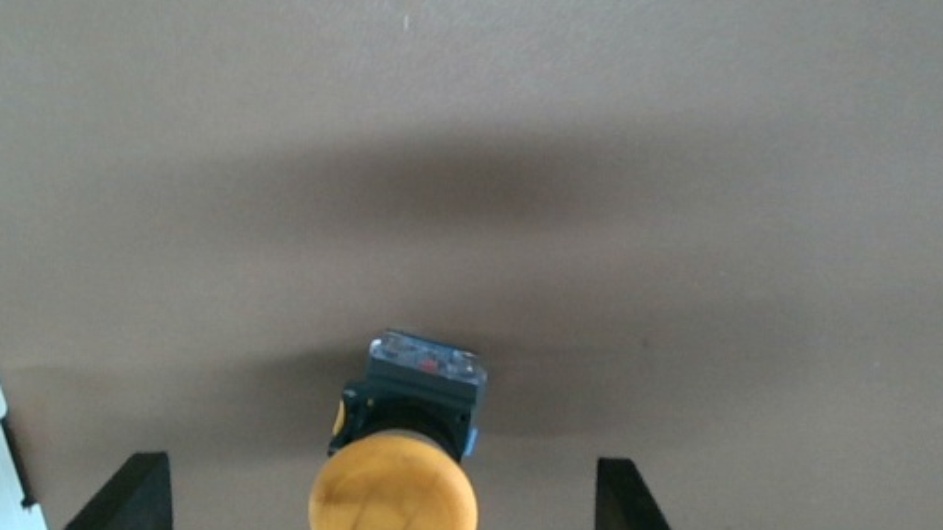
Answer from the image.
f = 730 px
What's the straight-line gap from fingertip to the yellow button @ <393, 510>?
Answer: 0.8 cm
